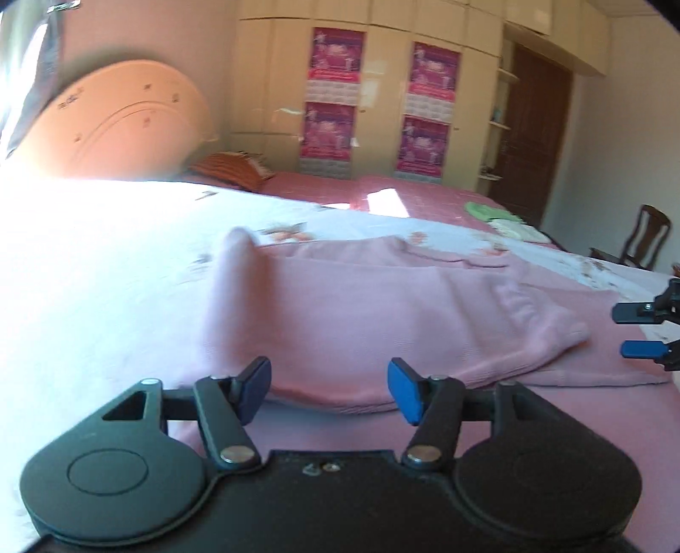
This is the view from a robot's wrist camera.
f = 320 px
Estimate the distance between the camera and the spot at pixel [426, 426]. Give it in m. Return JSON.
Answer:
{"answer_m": 0.07}
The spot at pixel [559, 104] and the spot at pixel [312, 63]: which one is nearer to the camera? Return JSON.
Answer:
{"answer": "spot at pixel [312, 63]"}
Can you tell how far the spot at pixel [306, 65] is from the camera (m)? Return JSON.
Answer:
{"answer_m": 1.86}
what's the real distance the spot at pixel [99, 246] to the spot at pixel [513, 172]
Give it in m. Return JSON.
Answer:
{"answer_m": 3.31}
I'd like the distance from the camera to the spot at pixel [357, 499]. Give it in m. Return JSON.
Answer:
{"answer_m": 0.05}
